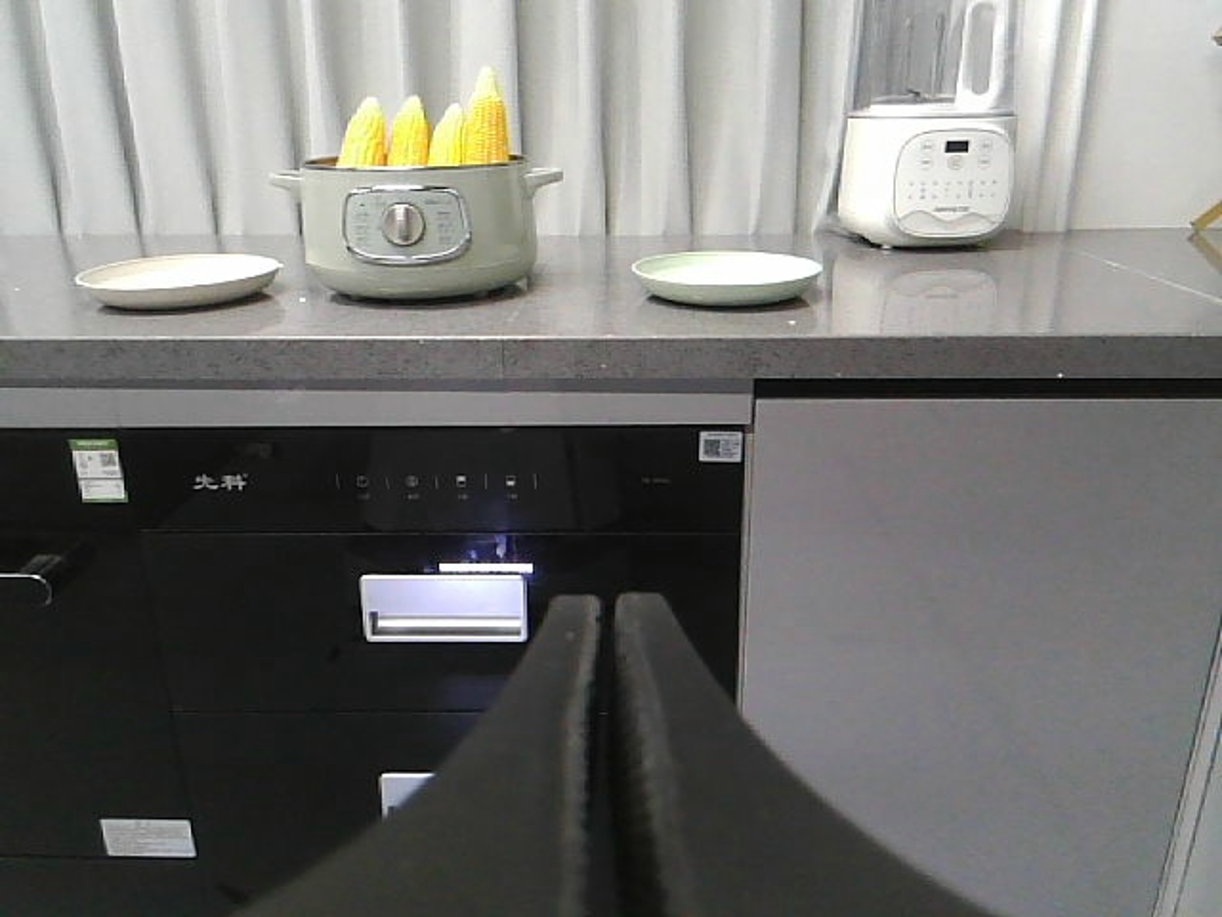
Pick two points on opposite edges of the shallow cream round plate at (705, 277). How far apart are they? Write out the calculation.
Physical size ≈ 17.1 cm
Endpoints: (638, 277), (812, 277)
Size in the image = 812 - 638 = 174 px
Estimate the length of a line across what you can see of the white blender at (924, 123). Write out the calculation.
Physical size ≈ 20.2 cm
Endpoints: (848, 123), (1014, 123)
Size in the image = 1014 - 848 = 166 px
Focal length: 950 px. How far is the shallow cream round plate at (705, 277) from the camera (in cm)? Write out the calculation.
Distance = focal length × physical size / size in the image = 950 × 17.1 / 174 = 93.4 cm
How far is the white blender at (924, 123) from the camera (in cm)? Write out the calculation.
Distance = focal length × physical size / size in the image = 950 × 20.2 / 166 = 115.6 cm
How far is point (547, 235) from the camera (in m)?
1.432
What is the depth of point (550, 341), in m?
0.836
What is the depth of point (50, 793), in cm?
103.6
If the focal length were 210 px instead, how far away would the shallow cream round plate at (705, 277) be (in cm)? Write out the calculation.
Distance = focal length × physical size / size in the image = 210 × 17.1 / 174 = 20.6 cm
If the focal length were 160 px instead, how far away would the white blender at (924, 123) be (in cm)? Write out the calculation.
Distance = focal length × physical size / size in the image = 160 × 20.2 / 166 = 19.5 cm
